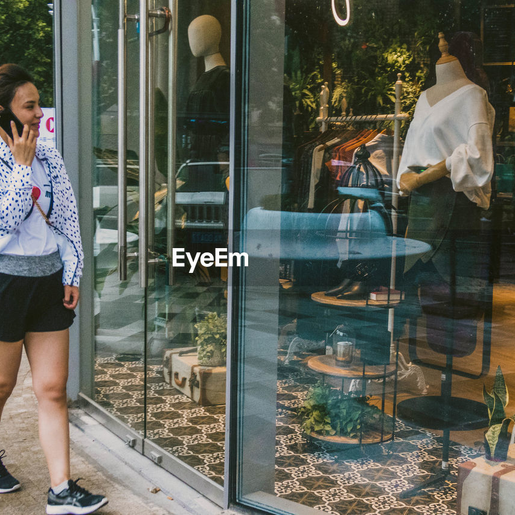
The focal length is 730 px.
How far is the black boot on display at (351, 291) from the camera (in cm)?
289.8
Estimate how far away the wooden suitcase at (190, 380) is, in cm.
344.1
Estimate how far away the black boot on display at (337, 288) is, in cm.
290.8
